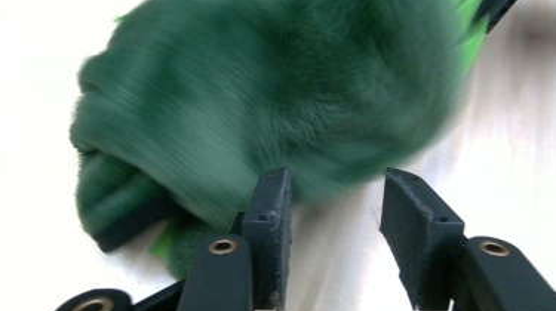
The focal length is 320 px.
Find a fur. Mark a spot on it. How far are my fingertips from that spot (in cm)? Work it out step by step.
Where the fingertips would meet: pixel (337, 196), depth ≈ 11.4 cm
Fur: pixel (279, 94), depth ≈ 12.6 cm
Ahead = object depth - fingertip depth = 12.6 - 11.4 = 1.2 cm
Right of the fingertips ≈ -2.2 cm
Down from the fingertips ≈ -3.9 cm
Straight-line distance = sqrt(ahead^2 + right^2 + down^2) = sqrt(1.2^2 + (-2.2)^2 + (-3.9)^2) = 4.6 cm
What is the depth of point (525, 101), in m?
0.212
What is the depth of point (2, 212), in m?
0.147
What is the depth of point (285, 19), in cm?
11.7
